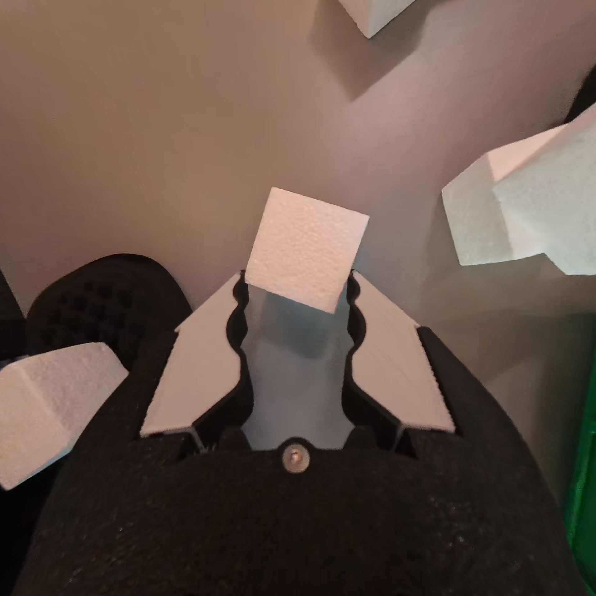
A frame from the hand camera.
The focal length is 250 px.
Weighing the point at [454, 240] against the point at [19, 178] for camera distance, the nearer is the point at [454, 240].
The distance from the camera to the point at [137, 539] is 4.1 cm.
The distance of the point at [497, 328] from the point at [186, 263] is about 21.2 cm.
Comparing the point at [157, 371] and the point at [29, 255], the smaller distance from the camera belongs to the point at [157, 371].
